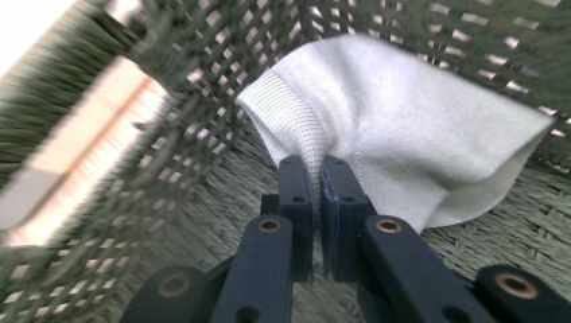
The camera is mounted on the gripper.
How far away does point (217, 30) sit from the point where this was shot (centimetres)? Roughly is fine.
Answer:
about 12 centimetres
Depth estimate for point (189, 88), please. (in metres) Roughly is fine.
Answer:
about 0.13 metres
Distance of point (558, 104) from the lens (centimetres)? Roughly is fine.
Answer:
about 12 centimetres
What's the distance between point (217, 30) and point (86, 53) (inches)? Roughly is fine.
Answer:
about 2 inches
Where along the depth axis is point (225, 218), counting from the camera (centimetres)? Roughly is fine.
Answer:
about 17 centimetres
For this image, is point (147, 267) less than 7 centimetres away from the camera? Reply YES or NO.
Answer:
NO
